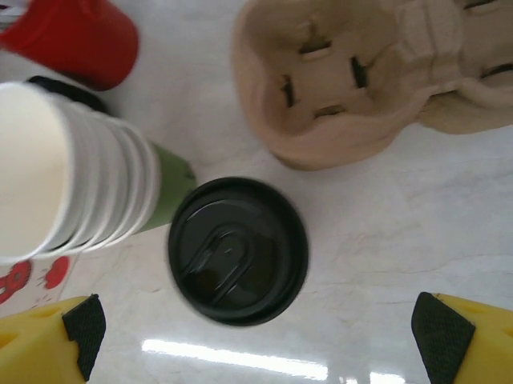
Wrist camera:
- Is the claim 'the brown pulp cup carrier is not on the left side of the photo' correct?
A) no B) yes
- B) yes
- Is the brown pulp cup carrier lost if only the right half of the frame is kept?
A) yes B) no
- B) no
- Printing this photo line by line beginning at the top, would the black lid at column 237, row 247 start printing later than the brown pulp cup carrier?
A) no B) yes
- B) yes
